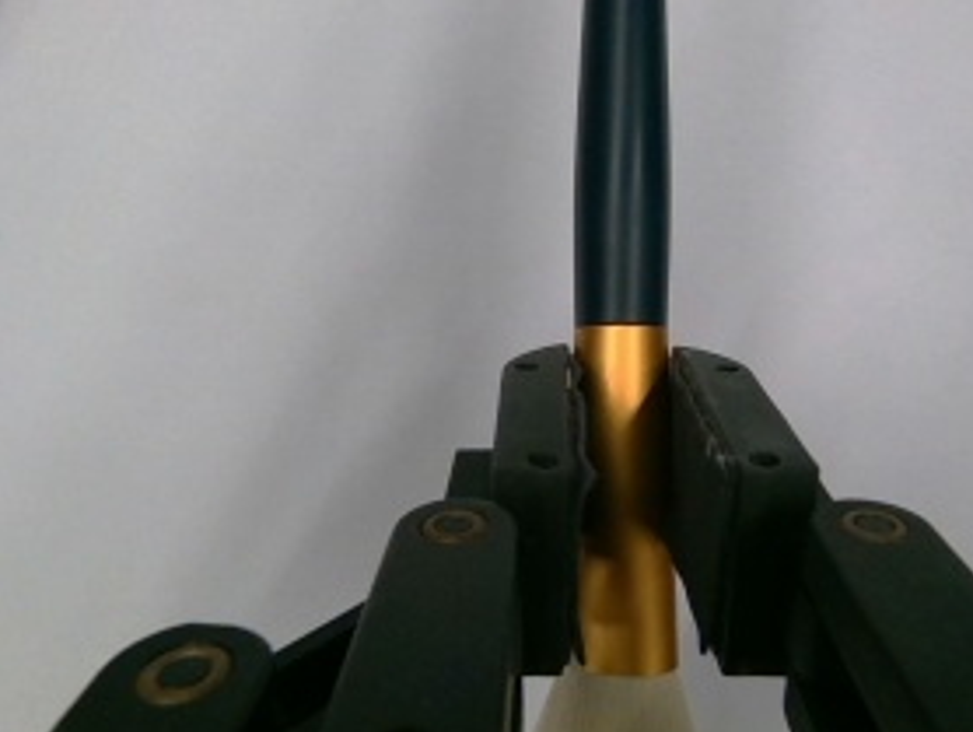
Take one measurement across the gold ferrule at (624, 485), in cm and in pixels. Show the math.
Physical span ~ 4.1 cm
Edges: (622, 326), (627, 673)
Apparent span = sqrt((627 - 622)**2 + (673 - 326)**2) = 347 px
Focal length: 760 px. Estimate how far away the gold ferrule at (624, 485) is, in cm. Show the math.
Distance from the camera = focal length * physical span / apparent span = 760 * 4.1 / 347 = 9.0 cm
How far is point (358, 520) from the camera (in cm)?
16.2
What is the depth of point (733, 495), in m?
0.08
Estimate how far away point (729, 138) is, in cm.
16.2
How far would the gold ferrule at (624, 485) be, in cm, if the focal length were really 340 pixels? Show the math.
Distance from the camera = focal length * physical span / apparent span = 340 * 4.1 / 347 = 4.0 cm
